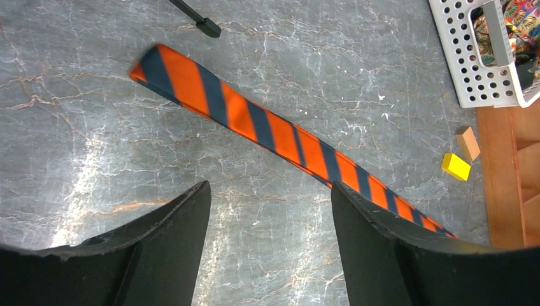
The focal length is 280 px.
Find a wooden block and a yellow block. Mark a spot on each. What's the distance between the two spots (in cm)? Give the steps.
Wooden block: at (465, 138), depth ≈ 41.6 cm
Yellow block: at (454, 166), depth ≈ 40.6 cm
Gap across the image ≈ 4.7 cm
Depth gap = 41.6 - 40.6 = 1.0 cm
Total distance = √(gap across the image² + depth gap²) = √(4.7² + 1.0²) = 4.8 cm
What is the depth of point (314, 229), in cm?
31.6
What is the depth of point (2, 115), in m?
0.199
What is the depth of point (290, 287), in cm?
30.2
